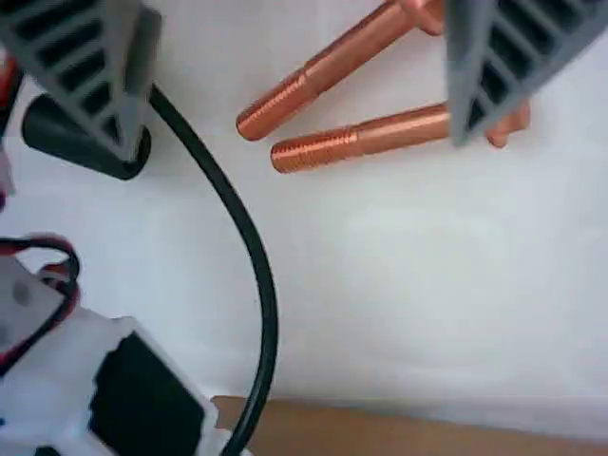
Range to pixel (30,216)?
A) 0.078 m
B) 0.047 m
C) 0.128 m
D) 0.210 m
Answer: D
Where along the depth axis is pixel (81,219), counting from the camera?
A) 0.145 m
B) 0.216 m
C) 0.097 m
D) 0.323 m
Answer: B
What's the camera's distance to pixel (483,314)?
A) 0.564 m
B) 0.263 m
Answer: B
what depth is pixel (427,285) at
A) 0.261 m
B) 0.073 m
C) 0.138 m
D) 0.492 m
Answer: A
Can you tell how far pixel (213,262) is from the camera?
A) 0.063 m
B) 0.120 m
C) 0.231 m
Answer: C
